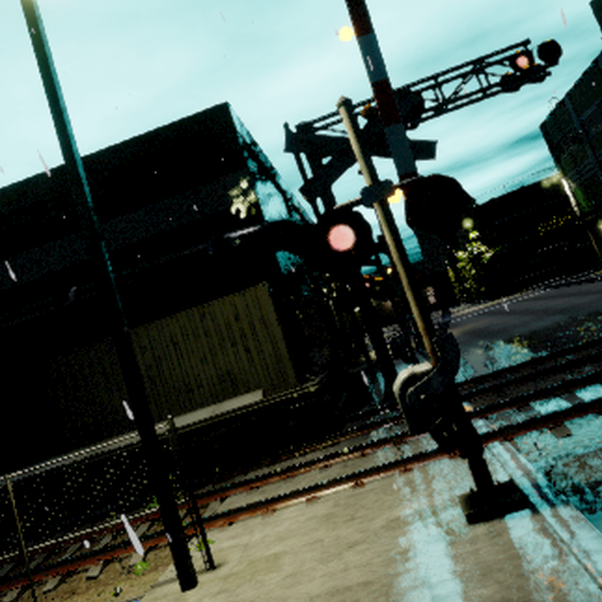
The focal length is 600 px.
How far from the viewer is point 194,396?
14.9 meters

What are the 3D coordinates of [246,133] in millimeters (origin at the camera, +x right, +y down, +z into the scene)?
(-2079, -6484, 22125)

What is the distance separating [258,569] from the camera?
7827 mm

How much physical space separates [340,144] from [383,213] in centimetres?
113

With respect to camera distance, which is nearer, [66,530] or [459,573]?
[459,573]

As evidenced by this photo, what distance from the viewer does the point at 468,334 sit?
36.9 meters

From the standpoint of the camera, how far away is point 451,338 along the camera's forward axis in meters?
6.93

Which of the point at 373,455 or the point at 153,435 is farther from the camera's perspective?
the point at 373,455

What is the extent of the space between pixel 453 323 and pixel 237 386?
143ft

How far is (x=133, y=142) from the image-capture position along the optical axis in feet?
65.7

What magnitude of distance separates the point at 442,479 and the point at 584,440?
2.14m

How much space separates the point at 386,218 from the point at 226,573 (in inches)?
196

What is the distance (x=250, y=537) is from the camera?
9274mm

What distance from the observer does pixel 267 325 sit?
14.7 m

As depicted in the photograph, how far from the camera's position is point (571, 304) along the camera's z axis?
110ft

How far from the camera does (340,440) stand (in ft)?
47.2

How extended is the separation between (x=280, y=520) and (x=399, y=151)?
19.3ft

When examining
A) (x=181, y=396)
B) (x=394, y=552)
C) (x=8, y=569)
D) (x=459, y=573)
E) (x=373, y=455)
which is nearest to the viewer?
(x=459, y=573)

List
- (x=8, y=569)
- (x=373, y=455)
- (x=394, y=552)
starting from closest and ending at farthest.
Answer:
1. (x=394, y=552)
2. (x=373, y=455)
3. (x=8, y=569)

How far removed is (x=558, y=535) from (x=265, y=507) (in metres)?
5.45

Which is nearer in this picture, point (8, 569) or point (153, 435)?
point (153, 435)

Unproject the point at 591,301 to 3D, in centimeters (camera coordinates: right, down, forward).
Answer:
(1511, -19, 3160)

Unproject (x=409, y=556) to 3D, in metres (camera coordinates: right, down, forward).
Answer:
(1.13, 2.64, 6.66)
